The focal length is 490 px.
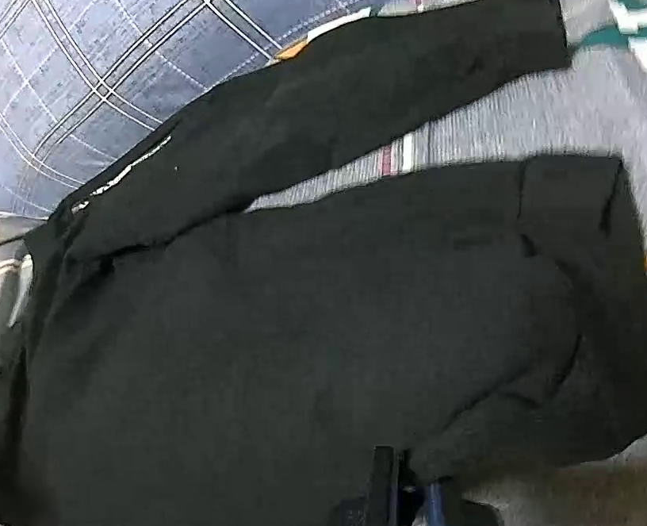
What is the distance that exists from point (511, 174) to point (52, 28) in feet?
1.56

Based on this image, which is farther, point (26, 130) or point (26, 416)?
point (26, 130)

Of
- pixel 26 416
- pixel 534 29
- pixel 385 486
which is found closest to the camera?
pixel 385 486

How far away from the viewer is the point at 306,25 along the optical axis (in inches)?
15.27

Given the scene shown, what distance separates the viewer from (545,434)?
0.12 metres

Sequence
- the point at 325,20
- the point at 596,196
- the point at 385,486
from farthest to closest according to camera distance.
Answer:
the point at 325,20, the point at 596,196, the point at 385,486

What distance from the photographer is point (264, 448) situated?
17.8 cm

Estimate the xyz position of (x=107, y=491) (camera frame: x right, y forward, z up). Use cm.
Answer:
(-12.1, 22.3, -11.5)

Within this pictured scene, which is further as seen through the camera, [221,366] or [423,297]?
[221,366]

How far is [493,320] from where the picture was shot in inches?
5.73

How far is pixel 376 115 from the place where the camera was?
238mm

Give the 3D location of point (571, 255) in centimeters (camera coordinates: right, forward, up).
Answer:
(8.3, 15.0, 0.5)

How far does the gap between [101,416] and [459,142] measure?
0.776ft

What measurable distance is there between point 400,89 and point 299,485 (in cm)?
18.4

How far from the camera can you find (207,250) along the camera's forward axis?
26.1 centimetres

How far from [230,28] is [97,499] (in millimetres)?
374

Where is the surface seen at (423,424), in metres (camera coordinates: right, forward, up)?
(0.030, 0.142, -0.049)

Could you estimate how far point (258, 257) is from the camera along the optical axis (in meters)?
0.23

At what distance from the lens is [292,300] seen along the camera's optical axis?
0.683 ft

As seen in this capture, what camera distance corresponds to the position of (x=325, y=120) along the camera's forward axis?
249 mm

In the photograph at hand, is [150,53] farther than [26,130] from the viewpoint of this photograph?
No

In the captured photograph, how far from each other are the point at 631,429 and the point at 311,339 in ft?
0.40

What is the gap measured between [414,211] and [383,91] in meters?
0.08
